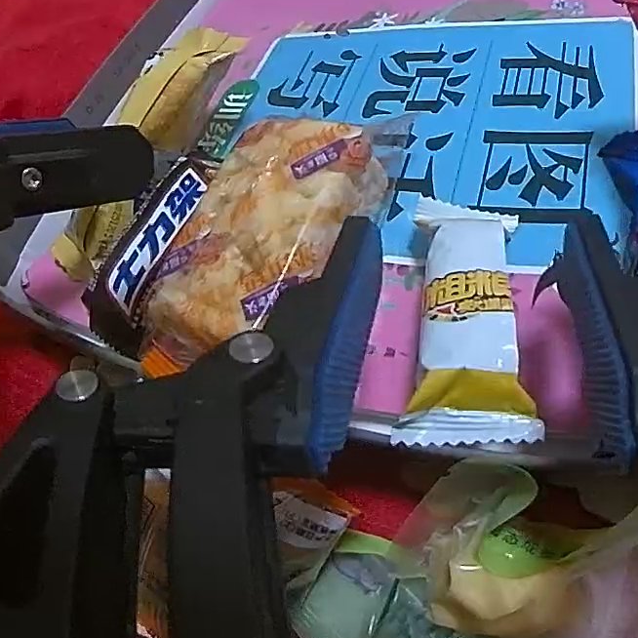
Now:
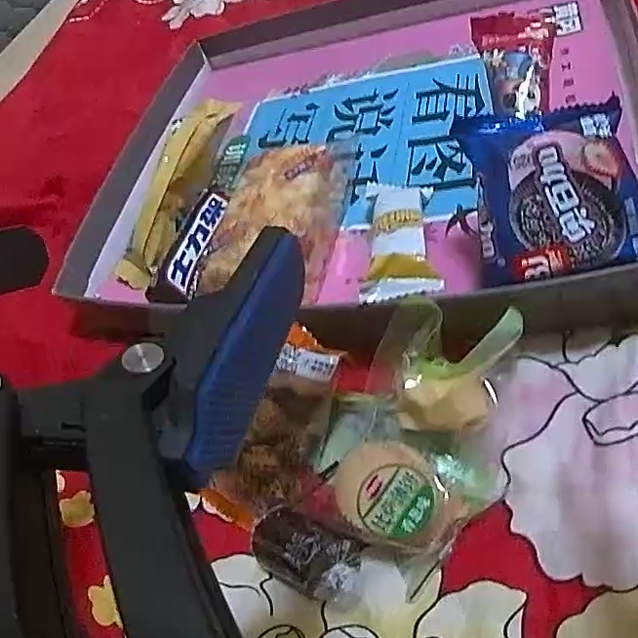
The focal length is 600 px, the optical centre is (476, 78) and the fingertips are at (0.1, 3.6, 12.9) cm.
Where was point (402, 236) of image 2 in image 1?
[481, 330]
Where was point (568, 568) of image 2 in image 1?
out of view
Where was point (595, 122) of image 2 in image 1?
out of view
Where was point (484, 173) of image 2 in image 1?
out of view
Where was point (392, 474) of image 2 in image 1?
out of view
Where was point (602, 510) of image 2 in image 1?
out of view
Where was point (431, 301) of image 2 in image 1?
[520, 464]
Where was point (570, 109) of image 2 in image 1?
out of view
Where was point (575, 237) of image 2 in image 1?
out of view
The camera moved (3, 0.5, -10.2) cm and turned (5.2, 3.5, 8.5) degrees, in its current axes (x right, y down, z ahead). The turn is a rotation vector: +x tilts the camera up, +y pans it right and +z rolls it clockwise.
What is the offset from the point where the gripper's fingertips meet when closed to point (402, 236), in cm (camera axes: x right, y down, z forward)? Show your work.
In image 1: (481, 330)
Lens distortion: large, but it has little effect on this depth
Without the rotation = (481, 330) rotated by (-5.2, -3.5, -8.5) degrees = (487, 395)
Shift in y = 395 - 236 = 159 px
Pixels from centre = 395 - 78 = 317 px
Depth = (focal length × move down - pixels from centre × move ahead) / shift = (600 × 0.5 - 317 × (-10.2)) / 159 = (300 - (-3233.4)) / 159 = 3533.4 / 159 = 22.2 cm
Right of the camera ≈ -2.8 cm
Down from the camera ≈ 6.0 cm
Offset = (right, down, depth) - fingertips = (-2.8, 6.0, 22.2) - (0.1, 3.6, 12.9) = (-2.9, 2.4, 9.3) cm
Between the fingers? no
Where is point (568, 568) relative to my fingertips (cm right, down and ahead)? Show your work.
In image 1: out of view, so can't triangulate
Depth by eye ≈ 13.3 cm
Right of the camera ≈ 2.7 cm
Down from the camera ≈ 14.6 cm
Offset = (right, down, depth) - fingertips = (2.7, 14.6, 13.3) - (0.1, 3.6, 12.9) = (2.6, 11.0, 0.4) cm
Between the fingers? no
